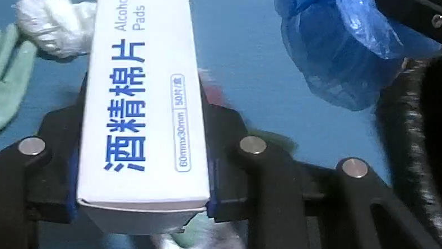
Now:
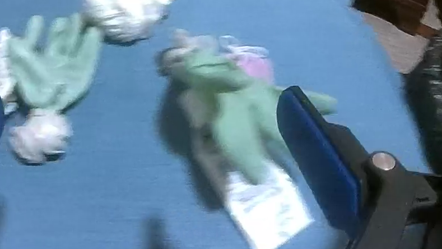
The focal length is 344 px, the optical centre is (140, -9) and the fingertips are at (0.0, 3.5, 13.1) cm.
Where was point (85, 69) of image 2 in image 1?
[15, 91]
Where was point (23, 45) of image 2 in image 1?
out of view
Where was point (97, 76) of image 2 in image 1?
[27, 98]
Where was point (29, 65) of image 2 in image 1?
out of view
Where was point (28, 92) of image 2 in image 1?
out of view
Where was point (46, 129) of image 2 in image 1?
out of view
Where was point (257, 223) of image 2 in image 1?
out of view
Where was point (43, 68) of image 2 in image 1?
out of view
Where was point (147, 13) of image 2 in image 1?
[85, 27]
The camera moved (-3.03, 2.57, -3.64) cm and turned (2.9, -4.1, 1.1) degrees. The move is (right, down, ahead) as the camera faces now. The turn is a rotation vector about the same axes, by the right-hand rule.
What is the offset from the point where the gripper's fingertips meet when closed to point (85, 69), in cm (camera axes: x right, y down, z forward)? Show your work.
Match in image 1: (15, 91)
Lens distortion: too large to triangulate
Estimated depth ≈ 28.2 cm
Right of the camera ≈ -4.6 cm
Down from the camera ≈ 6.6 cm
Offset = (right, down, depth) - fingertips = (-4.6, 6.6, 28.2) - (0.0, 3.5, 13.1) = (-4.6, 3.1, 15.1) cm
Would closing now pinch that exact spot? no
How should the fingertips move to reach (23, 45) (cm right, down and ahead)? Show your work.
Match in image 1: out of view, so can't triangulate
Estimated depth ≈ 24.3 cm
Right of the camera ≈ -8.7 cm
Down from the camera ≈ 4.0 cm
Offset = (right, down, depth) - fingertips = (-8.7, 4.0, 24.3) - (0.0, 3.5, 13.1) = (-8.7, 0.5, 11.2) cm
Would closing now pinch that exact spot? no
